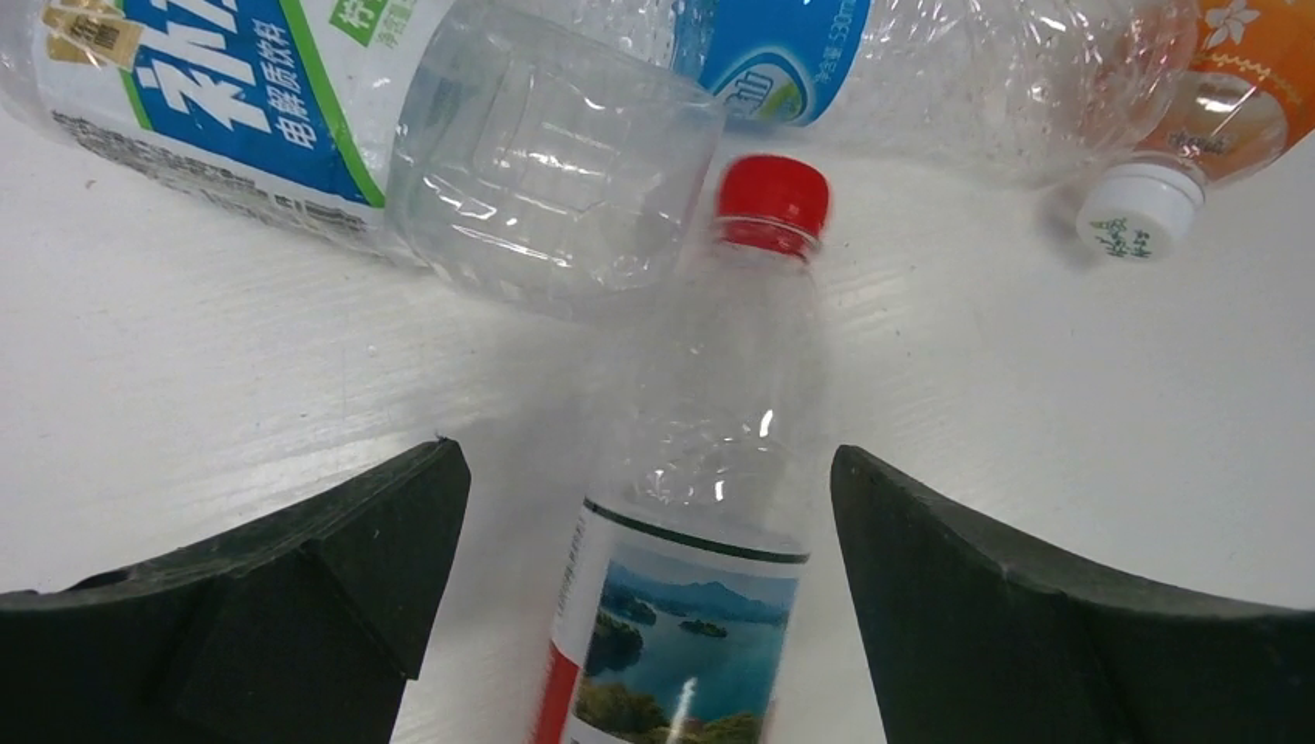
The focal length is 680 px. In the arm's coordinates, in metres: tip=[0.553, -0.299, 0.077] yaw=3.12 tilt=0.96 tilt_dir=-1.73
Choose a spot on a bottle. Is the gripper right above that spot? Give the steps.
Bottle: pixel (1239, 117)
Where the gripper would land: (614, 443)
Offset right in the picture ≈ 0.184 m
Offset up in the picture ≈ 0.100 m
Picture right, in the arm's axes = (cos(yaw), sin(yaw)) = (cos(3.12), sin(3.12)) = (-1.000, 0.022)
Picture up, in the arm's axes = (-sin(yaw), cos(yaw)) = (-0.022, -1.000)
Move = offset right · picture right + offset up · picture up = 0.184 · (-1.000, 0.022) + 0.100 · (-0.022, -1.000) = (-0.186, -0.096) m
New position = tip + move = (0.553, -0.299) + (-0.186, -0.096) = (0.367, -0.395) m
Length of the move = √((-0.186)² + (-0.096)²) = 0.209 m
Lined up (within 0.02 m)? 0.209 ≥ 0.02, so no
